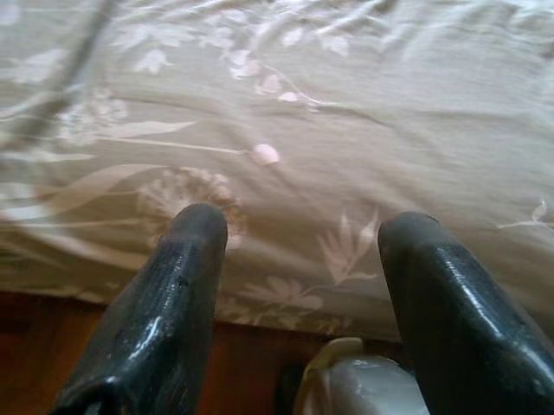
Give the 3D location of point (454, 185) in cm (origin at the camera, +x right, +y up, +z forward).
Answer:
(14.7, 1.7, 28.2)

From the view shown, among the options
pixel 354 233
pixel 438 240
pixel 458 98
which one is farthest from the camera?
pixel 458 98

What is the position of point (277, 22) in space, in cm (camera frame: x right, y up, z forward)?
(0.3, 18.6, 35.1)

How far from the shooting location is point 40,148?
28.5cm

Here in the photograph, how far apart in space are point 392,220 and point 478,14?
39.4cm

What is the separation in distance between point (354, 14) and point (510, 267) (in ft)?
0.937

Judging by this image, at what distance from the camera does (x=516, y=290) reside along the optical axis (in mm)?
278

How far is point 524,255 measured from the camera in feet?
0.891

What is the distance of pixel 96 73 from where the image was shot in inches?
12.36

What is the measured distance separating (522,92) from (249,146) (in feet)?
0.877

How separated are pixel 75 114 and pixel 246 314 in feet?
0.874

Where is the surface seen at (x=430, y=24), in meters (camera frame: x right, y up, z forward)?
(0.164, 0.191, 0.361)

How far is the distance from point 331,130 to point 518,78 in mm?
204

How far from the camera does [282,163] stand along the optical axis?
285 millimetres

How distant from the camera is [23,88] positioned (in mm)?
301

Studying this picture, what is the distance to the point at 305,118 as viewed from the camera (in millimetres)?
303

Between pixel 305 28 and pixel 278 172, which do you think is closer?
pixel 278 172

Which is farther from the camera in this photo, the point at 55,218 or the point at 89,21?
the point at 89,21

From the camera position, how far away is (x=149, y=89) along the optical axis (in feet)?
1.014

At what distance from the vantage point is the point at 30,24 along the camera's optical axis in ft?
1.082

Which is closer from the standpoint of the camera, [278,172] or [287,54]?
[278,172]

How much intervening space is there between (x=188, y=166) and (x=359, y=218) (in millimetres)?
144

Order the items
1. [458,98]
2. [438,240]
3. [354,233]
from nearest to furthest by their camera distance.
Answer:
1. [438,240]
2. [354,233]
3. [458,98]
